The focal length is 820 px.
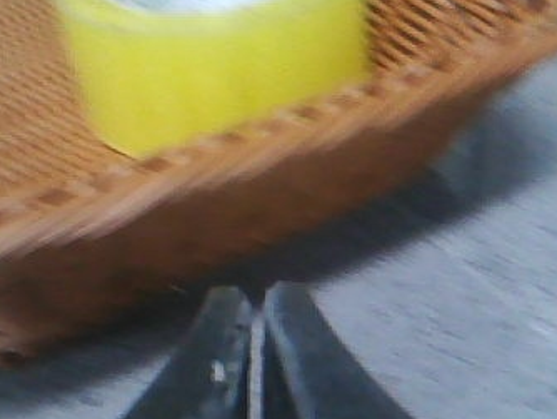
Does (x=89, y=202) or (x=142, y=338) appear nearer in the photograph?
(x=89, y=202)

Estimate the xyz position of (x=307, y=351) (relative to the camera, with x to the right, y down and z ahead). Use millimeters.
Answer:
(3, 16, 92)

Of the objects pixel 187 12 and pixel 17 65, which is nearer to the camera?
pixel 187 12

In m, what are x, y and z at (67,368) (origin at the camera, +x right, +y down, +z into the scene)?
(-0.059, 0.044, 0.231)

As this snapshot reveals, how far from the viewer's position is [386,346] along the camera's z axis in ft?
0.769

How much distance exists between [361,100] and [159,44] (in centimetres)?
7.1

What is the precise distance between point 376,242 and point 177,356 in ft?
0.598

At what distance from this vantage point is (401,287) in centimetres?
25.2

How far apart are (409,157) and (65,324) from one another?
0.377 ft

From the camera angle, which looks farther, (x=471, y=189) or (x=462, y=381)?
(x=471, y=189)

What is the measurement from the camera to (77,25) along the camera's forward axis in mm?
260

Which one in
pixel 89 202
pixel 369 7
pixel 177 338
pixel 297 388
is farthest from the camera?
pixel 369 7

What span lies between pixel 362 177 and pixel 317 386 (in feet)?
0.571

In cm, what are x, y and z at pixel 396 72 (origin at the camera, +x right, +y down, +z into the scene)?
(3.2, -3.7, 21.9)

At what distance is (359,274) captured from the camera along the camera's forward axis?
0.256 m

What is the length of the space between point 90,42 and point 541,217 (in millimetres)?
158

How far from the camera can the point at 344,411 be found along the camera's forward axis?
0.262ft

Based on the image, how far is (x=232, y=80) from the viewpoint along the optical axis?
25.2cm

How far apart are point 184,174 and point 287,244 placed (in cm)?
8.2

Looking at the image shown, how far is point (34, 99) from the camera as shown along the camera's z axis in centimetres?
32.4

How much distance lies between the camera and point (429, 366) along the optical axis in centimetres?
22.9

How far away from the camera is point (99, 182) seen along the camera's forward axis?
0.606ft

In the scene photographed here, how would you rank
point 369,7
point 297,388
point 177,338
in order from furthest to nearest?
point 369,7 → point 177,338 → point 297,388
